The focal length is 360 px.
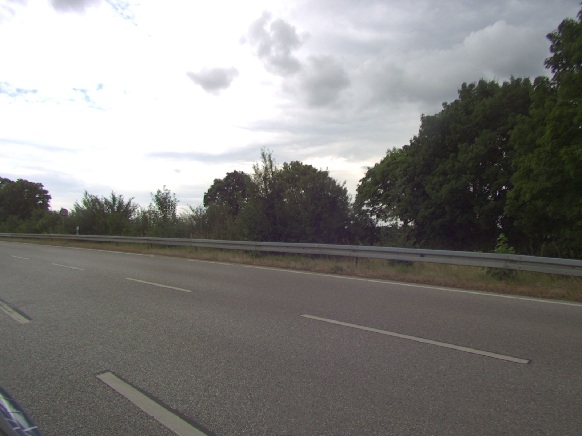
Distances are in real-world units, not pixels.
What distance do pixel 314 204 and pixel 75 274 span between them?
818 centimetres

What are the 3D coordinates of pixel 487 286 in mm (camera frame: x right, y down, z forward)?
(4098, 1386, 7583)

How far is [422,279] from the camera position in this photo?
27.8ft

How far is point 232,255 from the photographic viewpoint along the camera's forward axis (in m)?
14.0

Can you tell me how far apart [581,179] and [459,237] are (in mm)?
9849

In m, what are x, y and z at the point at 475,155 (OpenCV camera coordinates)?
(9.43, -3.11, 18.62)

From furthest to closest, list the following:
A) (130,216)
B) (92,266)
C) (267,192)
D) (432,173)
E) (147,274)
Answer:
(130,216)
(432,173)
(267,192)
(92,266)
(147,274)

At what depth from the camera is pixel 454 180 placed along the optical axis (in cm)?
1964

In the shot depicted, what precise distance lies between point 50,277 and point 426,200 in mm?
20866

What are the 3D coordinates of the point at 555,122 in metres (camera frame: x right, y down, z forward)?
(8.03, -2.83, 11.08)

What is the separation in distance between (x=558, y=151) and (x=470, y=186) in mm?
6799

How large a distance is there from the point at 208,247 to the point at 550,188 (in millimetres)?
12317

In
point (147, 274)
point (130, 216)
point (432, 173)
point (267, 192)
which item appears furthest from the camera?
point (130, 216)

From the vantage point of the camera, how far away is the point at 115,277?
10061mm

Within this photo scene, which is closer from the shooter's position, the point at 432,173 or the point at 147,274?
the point at 147,274

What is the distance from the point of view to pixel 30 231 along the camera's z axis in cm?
3729

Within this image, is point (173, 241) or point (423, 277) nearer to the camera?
point (423, 277)

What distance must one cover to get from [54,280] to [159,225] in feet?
38.6

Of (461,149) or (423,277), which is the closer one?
(423,277)

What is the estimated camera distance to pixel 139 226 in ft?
77.9

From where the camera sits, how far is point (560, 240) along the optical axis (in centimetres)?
1703

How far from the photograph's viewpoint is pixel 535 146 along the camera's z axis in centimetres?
1325

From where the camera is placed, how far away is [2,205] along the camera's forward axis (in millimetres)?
53979
